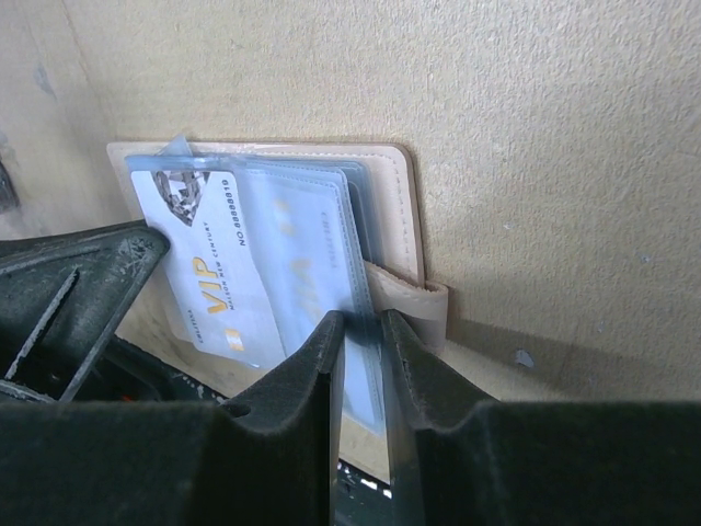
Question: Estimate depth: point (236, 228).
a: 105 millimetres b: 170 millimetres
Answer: b

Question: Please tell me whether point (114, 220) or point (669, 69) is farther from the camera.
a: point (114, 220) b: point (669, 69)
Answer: a

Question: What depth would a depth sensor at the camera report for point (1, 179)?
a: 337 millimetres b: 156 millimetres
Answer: a

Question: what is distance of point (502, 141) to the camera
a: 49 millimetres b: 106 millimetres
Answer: b

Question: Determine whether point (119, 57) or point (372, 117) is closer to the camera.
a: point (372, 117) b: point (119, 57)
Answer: a

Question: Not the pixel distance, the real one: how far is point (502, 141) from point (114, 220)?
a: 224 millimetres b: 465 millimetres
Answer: a

